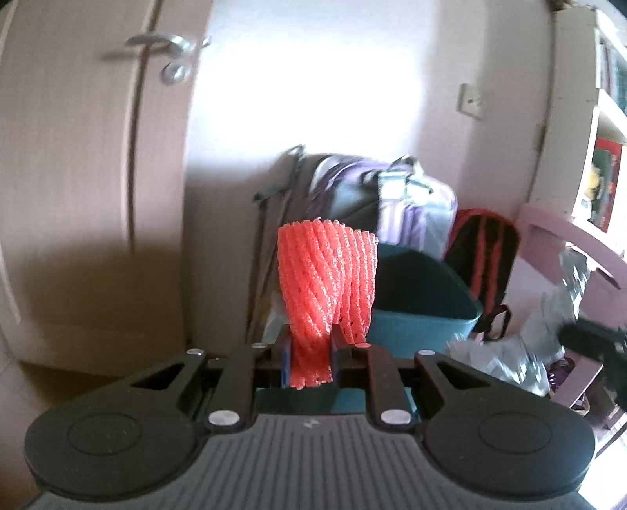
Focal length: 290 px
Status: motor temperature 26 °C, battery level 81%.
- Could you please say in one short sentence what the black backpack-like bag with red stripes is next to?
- It is next to the grey and purple bag.
- In terms of depth, which comes first from the camera: the teal bin at column 423, row 304 or the surface at column 235, row 178?
- The teal bin at column 423, row 304.
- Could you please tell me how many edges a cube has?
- 12 edges
- Which of these is closer to the viewer: the surface at column 472, row 40 or the surface at column 500, row 309?
- The surface at column 472, row 40.
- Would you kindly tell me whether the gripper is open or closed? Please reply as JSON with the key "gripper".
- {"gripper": "closed"}
- At what distance from the camera does the surface at column 271, row 252 appear? Answer in mm.
- Roughly 712 millimeters.
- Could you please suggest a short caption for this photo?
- Gripper holding a red, bumpy-textured item indoors
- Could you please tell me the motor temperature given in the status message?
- The motor temperature is 26 °C.
